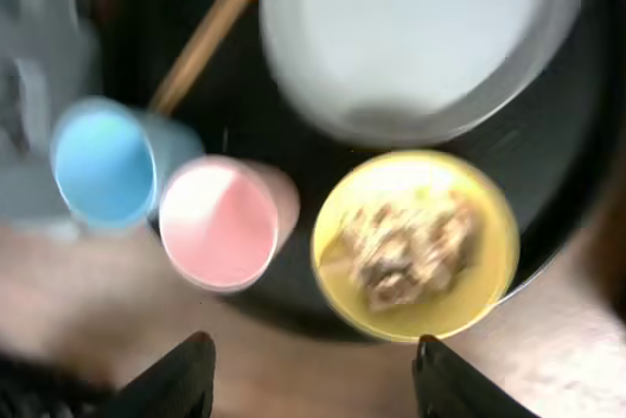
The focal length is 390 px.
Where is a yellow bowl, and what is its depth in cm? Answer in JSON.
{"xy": [403, 171], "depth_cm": 26.0}
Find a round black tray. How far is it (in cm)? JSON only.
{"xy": [541, 147], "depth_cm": 25.5}
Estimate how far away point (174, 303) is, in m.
0.357
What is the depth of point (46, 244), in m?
0.384
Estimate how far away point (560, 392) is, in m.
0.280
